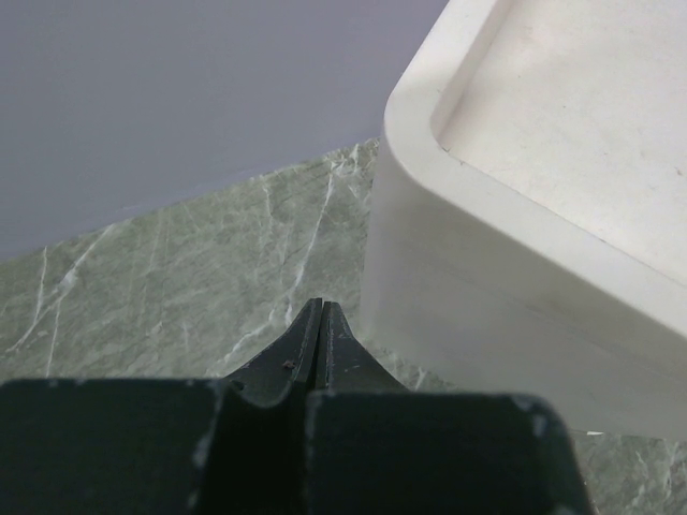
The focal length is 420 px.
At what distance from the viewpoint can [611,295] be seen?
0.119 meters

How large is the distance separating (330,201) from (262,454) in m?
0.384

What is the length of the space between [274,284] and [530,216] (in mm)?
304

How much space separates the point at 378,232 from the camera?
0.174 m

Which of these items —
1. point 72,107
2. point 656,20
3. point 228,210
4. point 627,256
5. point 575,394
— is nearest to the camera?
point 627,256

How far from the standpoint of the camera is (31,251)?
1.354ft

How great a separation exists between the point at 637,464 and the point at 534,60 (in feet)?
1.121

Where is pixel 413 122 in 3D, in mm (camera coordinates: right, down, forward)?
(21, -41, 125)

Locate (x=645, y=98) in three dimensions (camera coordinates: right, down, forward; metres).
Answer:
(0.126, -0.067, 0.173)

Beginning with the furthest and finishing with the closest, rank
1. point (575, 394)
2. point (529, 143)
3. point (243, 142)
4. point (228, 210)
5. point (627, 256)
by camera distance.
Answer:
1. point (228, 210)
2. point (243, 142)
3. point (575, 394)
4. point (529, 143)
5. point (627, 256)

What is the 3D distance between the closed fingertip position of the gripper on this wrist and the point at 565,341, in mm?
97

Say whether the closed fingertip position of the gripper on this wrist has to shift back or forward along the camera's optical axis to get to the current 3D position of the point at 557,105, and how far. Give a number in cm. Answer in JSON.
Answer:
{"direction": "forward", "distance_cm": 2.3}

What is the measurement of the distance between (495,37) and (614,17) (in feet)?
0.188

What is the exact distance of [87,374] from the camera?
1.222 feet

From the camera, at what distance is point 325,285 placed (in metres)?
0.397

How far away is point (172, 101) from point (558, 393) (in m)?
0.336

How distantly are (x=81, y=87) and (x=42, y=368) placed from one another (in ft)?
0.820

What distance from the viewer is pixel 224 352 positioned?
37.8 centimetres

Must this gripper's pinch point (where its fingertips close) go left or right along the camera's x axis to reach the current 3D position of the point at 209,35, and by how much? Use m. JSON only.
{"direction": "left", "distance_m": 0.086}

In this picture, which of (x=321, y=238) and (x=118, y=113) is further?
(x=321, y=238)

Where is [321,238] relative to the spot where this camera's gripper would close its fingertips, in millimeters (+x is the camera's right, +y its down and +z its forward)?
(-14, -39, 264)

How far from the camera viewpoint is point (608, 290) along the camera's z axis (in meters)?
0.118

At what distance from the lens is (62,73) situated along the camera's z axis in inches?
10.93

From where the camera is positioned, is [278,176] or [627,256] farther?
[278,176]

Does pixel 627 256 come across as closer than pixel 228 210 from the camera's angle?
Yes

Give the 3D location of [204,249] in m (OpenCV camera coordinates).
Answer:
(-0.135, -0.010, 0.411)

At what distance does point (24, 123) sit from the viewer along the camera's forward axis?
0.300 meters
